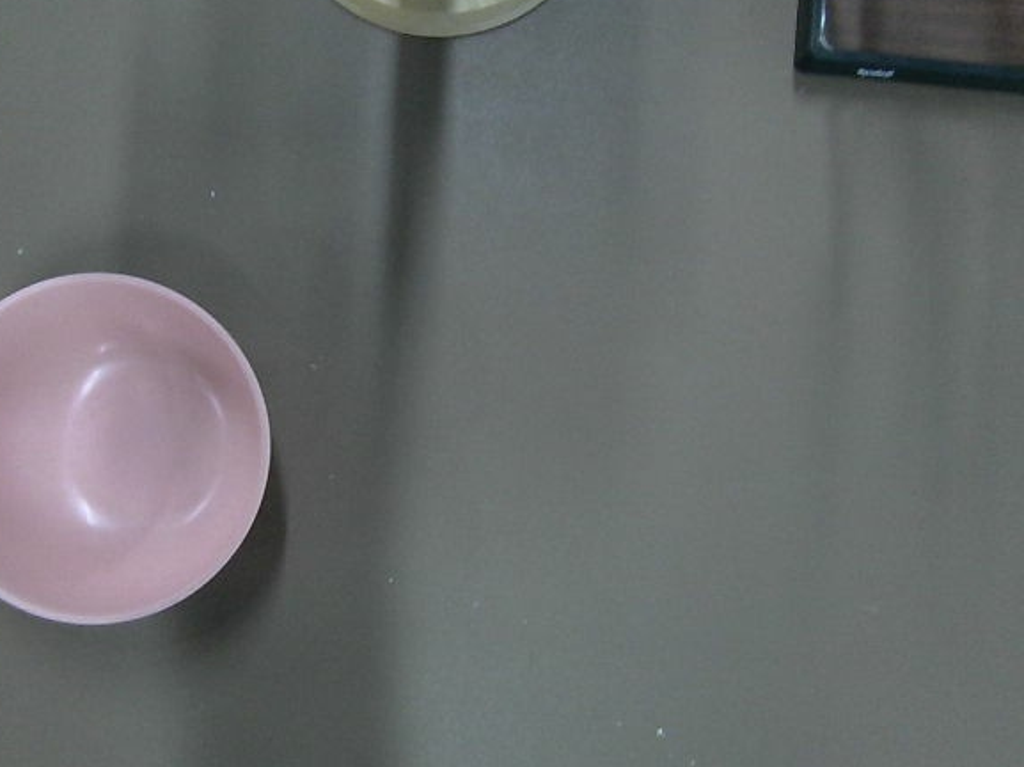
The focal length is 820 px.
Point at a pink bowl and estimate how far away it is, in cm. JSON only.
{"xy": [94, 430], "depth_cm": 36.9}
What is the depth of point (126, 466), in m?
0.370
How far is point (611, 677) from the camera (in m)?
0.364
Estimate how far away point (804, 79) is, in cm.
37.6
